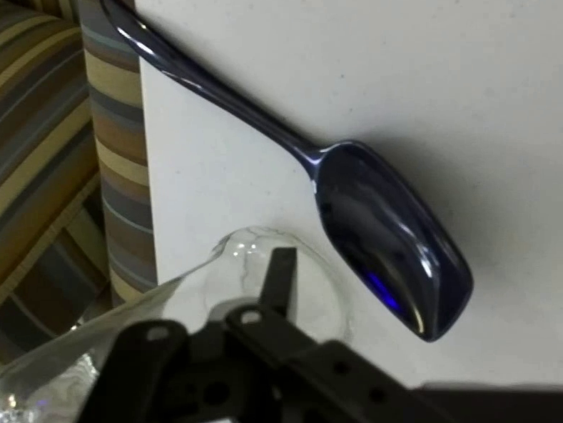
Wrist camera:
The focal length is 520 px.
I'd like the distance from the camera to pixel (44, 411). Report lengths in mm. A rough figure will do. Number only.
173
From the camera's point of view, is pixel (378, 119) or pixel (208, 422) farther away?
pixel (378, 119)
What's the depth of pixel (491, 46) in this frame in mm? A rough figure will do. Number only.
165
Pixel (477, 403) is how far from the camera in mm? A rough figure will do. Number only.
89
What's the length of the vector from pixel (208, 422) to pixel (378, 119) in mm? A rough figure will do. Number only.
131
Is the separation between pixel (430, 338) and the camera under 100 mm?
Nope.
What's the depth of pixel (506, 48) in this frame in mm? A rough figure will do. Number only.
162
